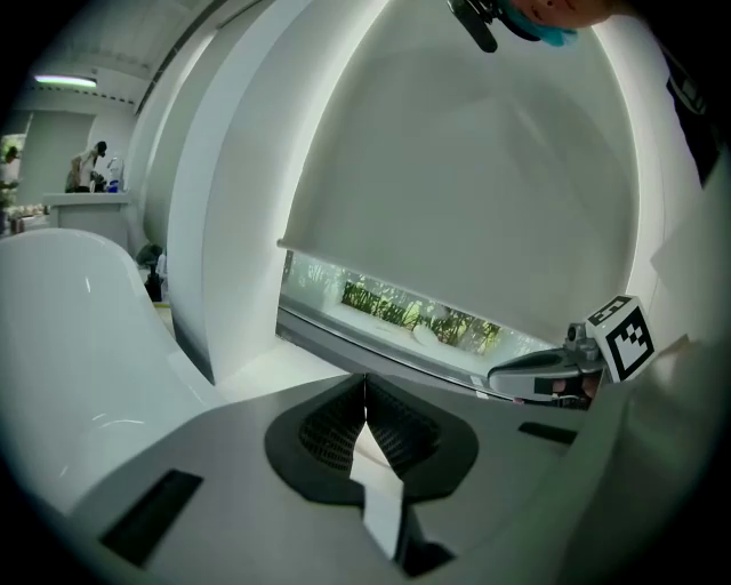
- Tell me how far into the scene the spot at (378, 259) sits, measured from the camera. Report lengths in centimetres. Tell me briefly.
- It's 30.6 cm away.
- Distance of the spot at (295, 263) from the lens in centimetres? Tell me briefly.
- I'd say 75.3 cm.
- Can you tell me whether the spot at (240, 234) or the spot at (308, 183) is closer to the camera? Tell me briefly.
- The spot at (240, 234) sits closer.
